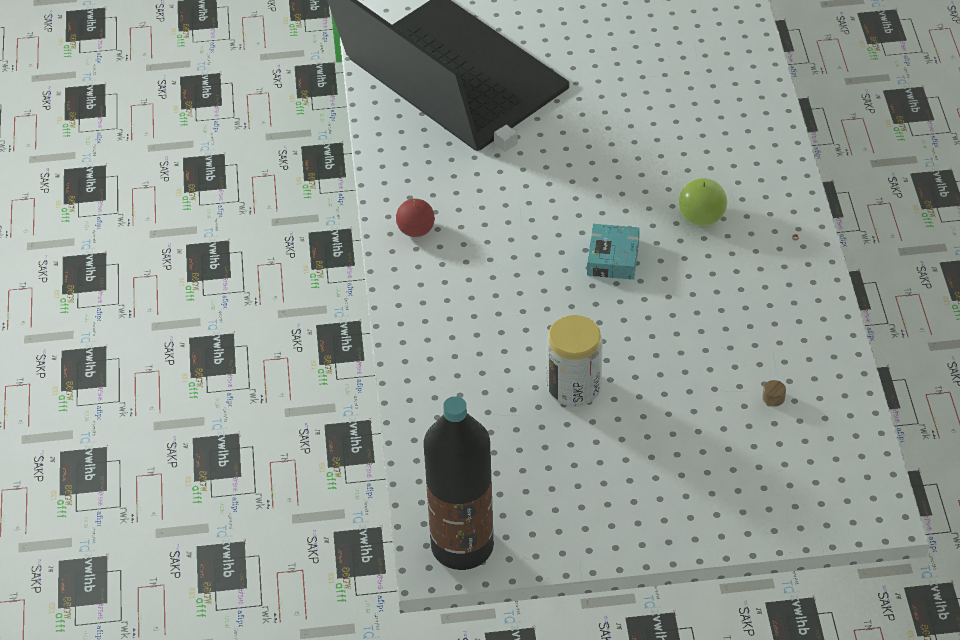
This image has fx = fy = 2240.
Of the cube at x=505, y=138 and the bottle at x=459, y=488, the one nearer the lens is the bottle.
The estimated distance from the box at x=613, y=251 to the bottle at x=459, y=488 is 0.63 m.
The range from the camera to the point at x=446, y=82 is 3.50 m.
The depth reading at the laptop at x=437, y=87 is 3.55 m.
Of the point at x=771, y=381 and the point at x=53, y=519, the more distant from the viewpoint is the point at x=53, y=519.
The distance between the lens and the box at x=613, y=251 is 3.43 m.
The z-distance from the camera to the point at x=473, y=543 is 3.05 m.
